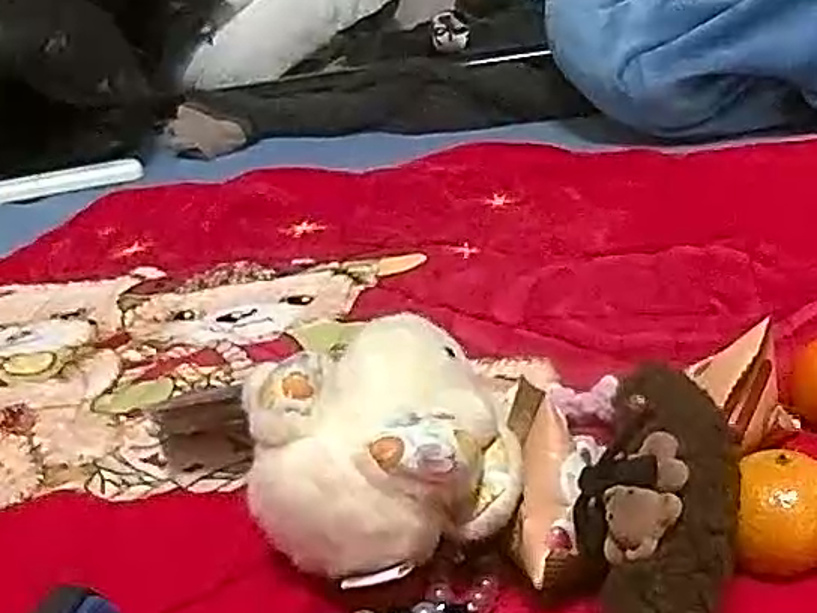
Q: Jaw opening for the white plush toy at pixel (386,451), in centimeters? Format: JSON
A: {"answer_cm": 7.3}
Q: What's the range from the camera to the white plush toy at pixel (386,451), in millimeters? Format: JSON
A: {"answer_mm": 228}
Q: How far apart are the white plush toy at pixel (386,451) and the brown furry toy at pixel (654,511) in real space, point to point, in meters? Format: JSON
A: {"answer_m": 0.067}
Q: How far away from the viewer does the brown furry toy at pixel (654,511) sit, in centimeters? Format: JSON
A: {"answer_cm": 22.0}
